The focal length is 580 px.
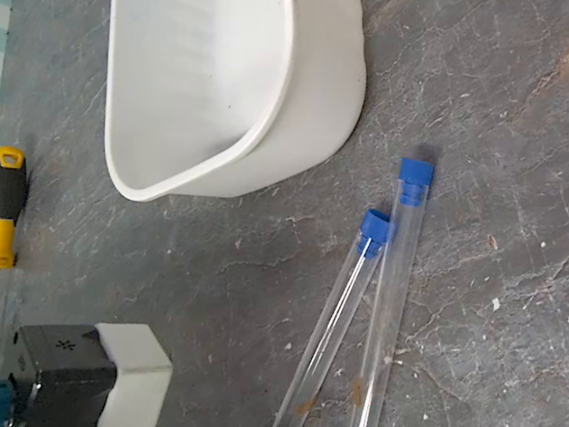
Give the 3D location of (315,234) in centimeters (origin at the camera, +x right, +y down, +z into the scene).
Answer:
(1.9, 1.0, 33.0)

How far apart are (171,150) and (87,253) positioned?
17.8 cm

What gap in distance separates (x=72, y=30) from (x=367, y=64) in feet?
1.355

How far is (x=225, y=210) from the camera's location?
399 mm

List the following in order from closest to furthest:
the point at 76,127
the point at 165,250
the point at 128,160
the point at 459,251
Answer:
the point at 459,251
the point at 128,160
the point at 165,250
the point at 76,127

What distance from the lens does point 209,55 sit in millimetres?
425

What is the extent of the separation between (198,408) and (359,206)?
0.167 metres

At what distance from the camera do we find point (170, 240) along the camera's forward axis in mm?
444

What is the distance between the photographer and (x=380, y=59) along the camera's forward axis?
31.0cm

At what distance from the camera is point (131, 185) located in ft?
1.178

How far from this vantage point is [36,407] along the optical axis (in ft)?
0.719

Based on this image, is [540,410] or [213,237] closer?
[540,410]

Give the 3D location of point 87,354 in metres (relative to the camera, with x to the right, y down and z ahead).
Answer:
(-0.063, 0.045, 0.229)

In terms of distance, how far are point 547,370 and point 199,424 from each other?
23.6 centimetres

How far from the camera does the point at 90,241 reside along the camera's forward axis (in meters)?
0.539

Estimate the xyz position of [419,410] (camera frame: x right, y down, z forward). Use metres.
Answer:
(0.062, 0.083, 0.260)

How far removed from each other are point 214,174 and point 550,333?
0.566ft

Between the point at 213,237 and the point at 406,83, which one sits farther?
the point at 213,237

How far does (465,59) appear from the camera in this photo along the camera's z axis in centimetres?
26.5

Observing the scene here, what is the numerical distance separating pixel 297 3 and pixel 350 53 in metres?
0.043

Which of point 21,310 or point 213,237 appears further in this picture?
point 21,310

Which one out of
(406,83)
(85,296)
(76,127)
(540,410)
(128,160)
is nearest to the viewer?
(540,410)

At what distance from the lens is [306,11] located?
271mm
